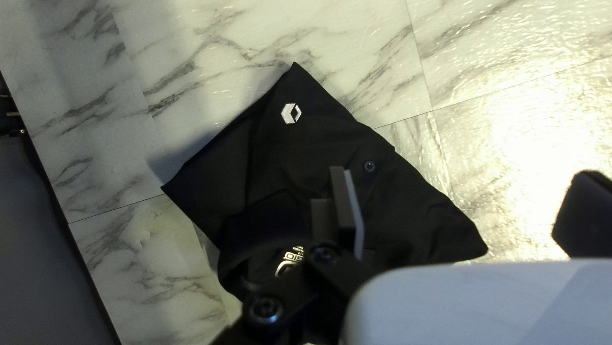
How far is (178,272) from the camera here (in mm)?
468

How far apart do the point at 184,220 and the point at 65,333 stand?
0.627ft

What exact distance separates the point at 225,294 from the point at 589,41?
0.495 meters

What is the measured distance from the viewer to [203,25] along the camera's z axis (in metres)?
0.415

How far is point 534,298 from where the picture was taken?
0.229ft

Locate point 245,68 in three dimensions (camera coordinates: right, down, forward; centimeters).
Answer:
(-6.8, -11.6, 42.0)

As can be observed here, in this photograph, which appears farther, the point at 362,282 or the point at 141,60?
the point at 141,60

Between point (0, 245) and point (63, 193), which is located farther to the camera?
point (63, 193)

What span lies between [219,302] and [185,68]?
28.9 cm

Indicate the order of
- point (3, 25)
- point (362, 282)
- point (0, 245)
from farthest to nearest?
1. point (3, 25)
2. point (0, 245)
3. point (362, 282)

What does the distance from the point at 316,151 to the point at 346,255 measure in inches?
11.66

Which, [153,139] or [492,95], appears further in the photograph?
[153,139]

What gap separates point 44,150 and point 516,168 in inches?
21.81

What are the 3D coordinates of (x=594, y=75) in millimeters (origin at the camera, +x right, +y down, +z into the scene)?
(301, -101, 399)

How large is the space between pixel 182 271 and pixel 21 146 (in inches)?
9.90

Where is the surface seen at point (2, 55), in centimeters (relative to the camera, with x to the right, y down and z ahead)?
(-35.5, -13.7, 43.3)

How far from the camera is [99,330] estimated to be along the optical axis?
48.0 centimetres

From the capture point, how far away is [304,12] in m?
0.406

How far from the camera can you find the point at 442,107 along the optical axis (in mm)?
415

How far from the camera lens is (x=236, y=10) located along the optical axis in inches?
16.14

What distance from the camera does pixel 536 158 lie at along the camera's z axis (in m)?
0.417

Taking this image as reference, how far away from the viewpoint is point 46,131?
44.6cm

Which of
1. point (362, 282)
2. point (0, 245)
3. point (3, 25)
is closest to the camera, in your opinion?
point (362, 282)
